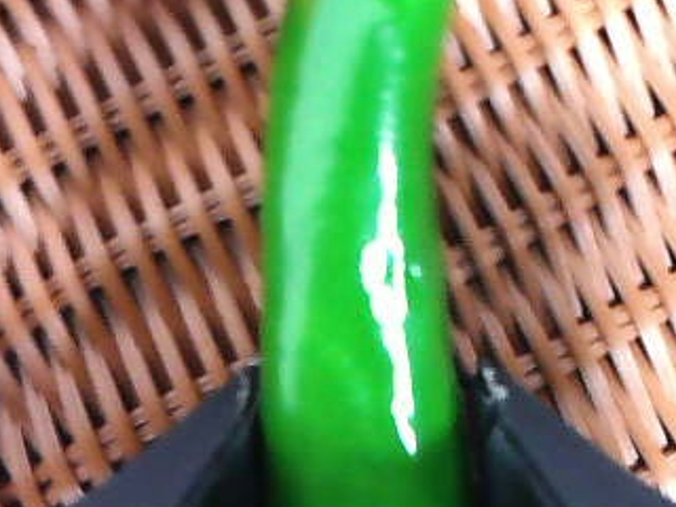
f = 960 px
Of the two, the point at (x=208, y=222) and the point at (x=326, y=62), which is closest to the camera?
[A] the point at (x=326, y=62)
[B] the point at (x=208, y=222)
A
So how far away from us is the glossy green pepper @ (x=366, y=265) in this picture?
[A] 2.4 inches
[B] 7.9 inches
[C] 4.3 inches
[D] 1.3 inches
C
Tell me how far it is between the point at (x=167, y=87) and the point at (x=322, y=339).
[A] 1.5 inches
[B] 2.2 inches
B
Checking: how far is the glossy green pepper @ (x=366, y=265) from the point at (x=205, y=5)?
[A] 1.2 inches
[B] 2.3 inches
B
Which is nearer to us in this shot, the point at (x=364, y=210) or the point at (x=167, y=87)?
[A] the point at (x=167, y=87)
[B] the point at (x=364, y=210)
B
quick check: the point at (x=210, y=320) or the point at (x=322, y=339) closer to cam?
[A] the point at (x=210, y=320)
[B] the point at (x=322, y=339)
B
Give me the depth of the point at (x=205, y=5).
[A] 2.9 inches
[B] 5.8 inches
B
